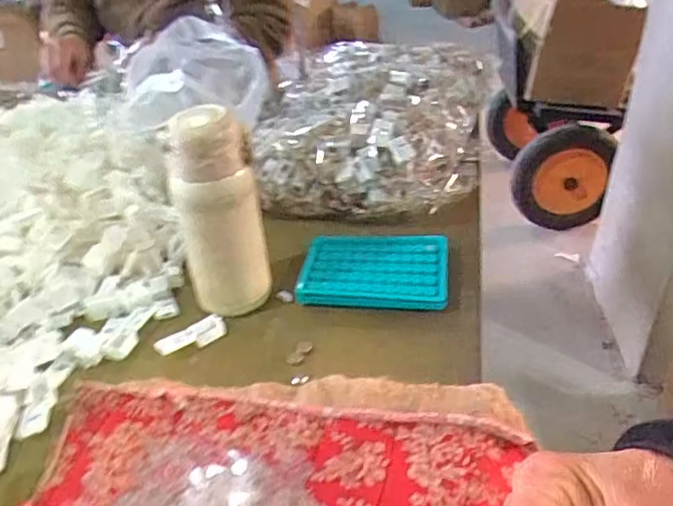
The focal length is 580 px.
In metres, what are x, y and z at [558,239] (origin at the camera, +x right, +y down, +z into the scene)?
(0.664, -0.040, 1.727)

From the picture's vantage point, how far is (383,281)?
1.687 feet

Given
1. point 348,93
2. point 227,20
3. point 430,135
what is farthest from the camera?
point 227,20

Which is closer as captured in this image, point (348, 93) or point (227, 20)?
point (348, 93)

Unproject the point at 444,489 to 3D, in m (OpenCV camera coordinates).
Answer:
(0.066, 0.144, 0.352)

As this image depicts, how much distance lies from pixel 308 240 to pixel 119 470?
33.1cm

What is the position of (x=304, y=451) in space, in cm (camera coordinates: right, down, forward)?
(-2.1, 13.1, 38.0)

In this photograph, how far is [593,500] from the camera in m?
0.23

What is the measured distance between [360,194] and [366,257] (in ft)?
0.28

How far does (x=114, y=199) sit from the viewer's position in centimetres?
58.7

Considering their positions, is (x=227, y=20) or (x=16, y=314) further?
(x=227, y=20)

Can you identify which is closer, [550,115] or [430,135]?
[430,135]

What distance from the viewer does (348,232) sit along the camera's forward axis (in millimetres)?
636

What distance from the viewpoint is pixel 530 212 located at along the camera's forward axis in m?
1.70

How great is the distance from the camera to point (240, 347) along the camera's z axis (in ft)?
1.58

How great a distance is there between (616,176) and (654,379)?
0.47m

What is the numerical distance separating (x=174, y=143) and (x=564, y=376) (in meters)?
1.14

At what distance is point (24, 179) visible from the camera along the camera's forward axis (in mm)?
575

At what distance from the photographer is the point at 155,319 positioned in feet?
1.67

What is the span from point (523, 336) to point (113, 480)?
1.23m

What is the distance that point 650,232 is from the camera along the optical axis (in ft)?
3.71

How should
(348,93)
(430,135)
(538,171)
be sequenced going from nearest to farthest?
(430,135), (348,93), (538,171)

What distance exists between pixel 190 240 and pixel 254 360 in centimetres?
11.1
